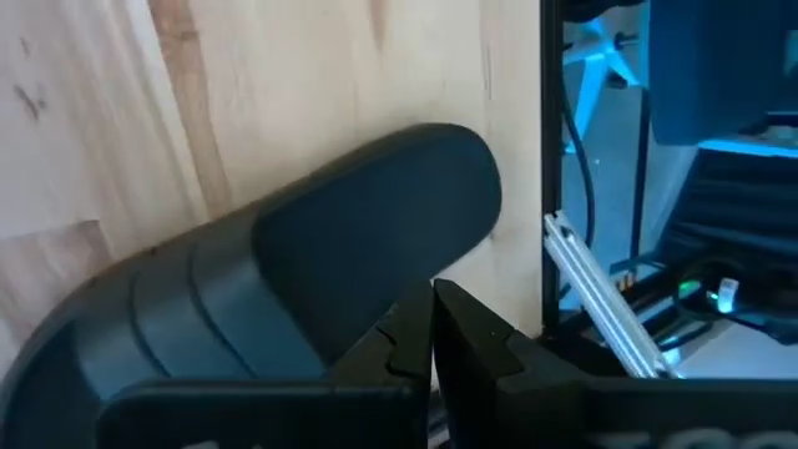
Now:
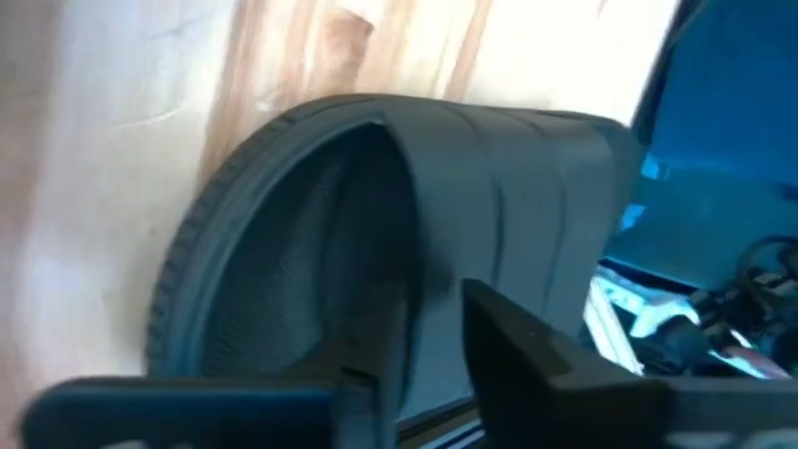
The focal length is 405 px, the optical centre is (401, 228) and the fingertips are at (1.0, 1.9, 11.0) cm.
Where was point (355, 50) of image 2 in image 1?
[95, 242]
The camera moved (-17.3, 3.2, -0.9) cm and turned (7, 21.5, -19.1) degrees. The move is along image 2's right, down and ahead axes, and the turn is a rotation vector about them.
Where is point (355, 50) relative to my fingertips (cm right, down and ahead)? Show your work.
Same point in image 1: (95, 242)
Lens distortion: small
With the camera's turn undone = (95, 242) rotated by (-7, -21.5, 19.1) degrees = (-243, 124)
Shift in x = -243 - 355 = -598 px
Pixels from centre = -243 - 401 = -644 px
Depth = (focal length * move right - pixels from centre * move ahead) / shift = (405 * (-17.3) - (-644) * (-0.9)) / (-598) = (-7006.5 - 579.6) / (-598) = -7586.1 / (-598) = 12.7 cm
Right of the camera = (x - centre x) * depth / focal length = (355 - 401) * 12.7 / 405 = -1.4 cm
Down from the camera = (y - centre y) * depth / focal length = (50 - 228) * 12.7 / 405 = -5.6 cm
Offset = (right, down, depth) - fingertips = (-1.4, -5.6, 12.7) - (1.0, 1.9, 11.0) = (-2.4, -7.5, 1.7) cm
Would the fingertips close on that exact spot? no
